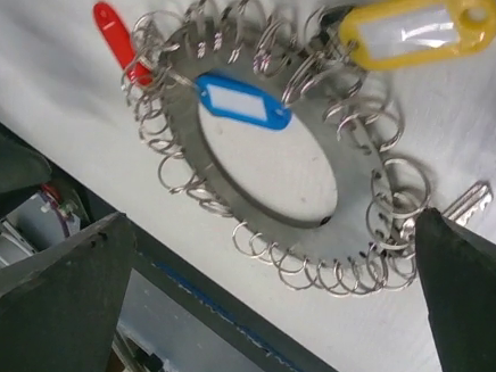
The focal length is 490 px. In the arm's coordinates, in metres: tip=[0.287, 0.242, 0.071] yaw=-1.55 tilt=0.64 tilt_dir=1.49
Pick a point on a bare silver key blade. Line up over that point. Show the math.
Bare silver key blade: at (466, 206)
Going straight down, the gripper lands at: (360, 115)
Error right in the picture ≈ 0.048 m
Error up in the picture ≈ -0.020 m
Picture right, in the arm's axes = (cos(yaw), sin(yaw)) = (cos(-1.55), sin(-1.55)) = (0.021, -1.000)
Picture up, in the arm's axes = (-sin(yaw), cos(yaw)) = (1.000, 0.021)
Move = error right * picture right + error up * picture up = 0.048 * (0.021, -1.000) + (-0.020) * (1.000, 0.021) = (-0.019, -0.048) m
Goal = tip + move = (0.287, 0.242) + (-0.019, -0.048) = (0.268, 0.194) m
Distance to move = sqrt((-0.019)^2 + (-0.048)^2) = 0.052 m
Lined up already (within 0.02 m)? 0.052 >= 0.02, so no
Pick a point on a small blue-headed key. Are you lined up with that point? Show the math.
Small blue-headed key: at (246, 104)
Going straight down, the gripper lands at: (360, 115)
Error right in the picture ≈ -0.051 m
Error up in the picture ≈ -0.018 m (as if seen from straight overhead; perspective puts the point's pixel above the landing spot)
Picture right, in the arm's axes = (cos(yaw), sin(yaw)) = (cos(-1.55), sin(-1.55)) = (0.021, -1.000)
Picture up, in the arm's axes = (-sin(yaw), cos(yaw)) = (1.000, 0.021)
Move = error right * picture right + error up * picture up = -0.051 * (0.021, -1.000) + (-0.018) * (1.000, 0.021) = (-0.019, 0.051) m
Goal = tip + move = (0.287, 0.242) + (-0.019, 0.051) = (0.268, 0.293) m
Distance to move = sqrt((-0.019)^2 + 0.051^2) = 0.054 m
Lined up (within 0.02 m)? 0.054 >= 0.02, so no
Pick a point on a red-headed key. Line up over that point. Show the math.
Red-headed key: at (113, 33)
Going straight down, the gripper lands at: (360, 115)
Error right in the picture ≈ -0.139 m
Error up in the picture ≈ -0.017 m (as if seen from straight overhead; perspective puts the point's pixel above the landing spot)
Picture right, in the arm's axes = (cos(yaw), sin(yaw)) = (cos(-1.55), sin(-1.55)) = (0.021, -1.000)
Picture up, in the arm's axes = (-sin(yaw), cos(yaw)) = (1.000, 0.021)
Move = error right * picture right + error up * picture up = -0.139 * (0.021, -1.000) + (-0.017) * (1.000, 0.021) = (-0.020, 0.139) m
Goal = tip + move = (0.287, 0.242) + (-0.020, 0.139) = (0.267, 0.381) m
Distance to move = sqrt((-0.020)^2 + 0.139^2) = 0.140 m
Lined up already (within 0.02 m)? 0.140 >= 0.02, so no
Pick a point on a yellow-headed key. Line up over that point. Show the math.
Yellow-headed key: at (419, 23)
Going straight down, the gripper lands at: (360, 115)
Error right in the picture ≈ 0.014 m
Error up in the picture ≈ 0.044 m
Picture right, in the arm's axes = (cos(yaw), sin(yaw)) = (cos(-1.55), sin(-1.55)) = (0.021, -1.000)
Picture up, in the arm's axes = (-sin(yaw), cos(yaw)) = (1.000, 0.021)
Move = error right * picture right + error up * picture up = 0.014 * (0.021, -1.000) + 0.044 * (1.000, 0.021) = (0.044, -0.013) m
Goal = tip + move = (0.287, 0.242) + (0.044, -0.013) = (0.331, 0.229) m
Distance to move = sqrt(0.044^2 + (-0.013)^2) = 0.046 m
Lined up already (within 0.02 m)? 0.046 >= 0.02, so no
